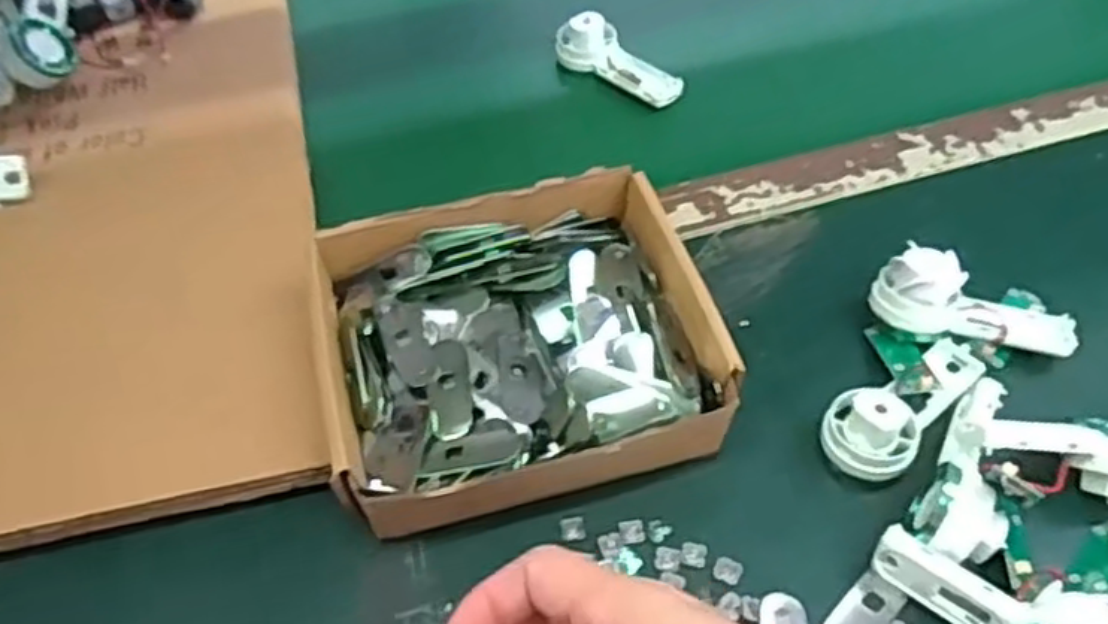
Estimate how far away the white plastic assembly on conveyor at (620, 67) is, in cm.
60.5
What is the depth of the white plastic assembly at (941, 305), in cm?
45.3
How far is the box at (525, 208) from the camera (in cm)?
43.1
